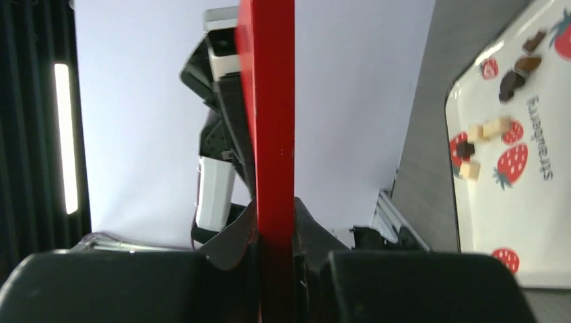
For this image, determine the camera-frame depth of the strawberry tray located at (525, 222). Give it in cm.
35.5

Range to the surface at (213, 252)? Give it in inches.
3.0

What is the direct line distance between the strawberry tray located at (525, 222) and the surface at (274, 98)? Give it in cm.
41.7

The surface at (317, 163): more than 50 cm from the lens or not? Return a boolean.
true

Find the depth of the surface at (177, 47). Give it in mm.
802

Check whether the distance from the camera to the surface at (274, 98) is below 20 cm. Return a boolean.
true

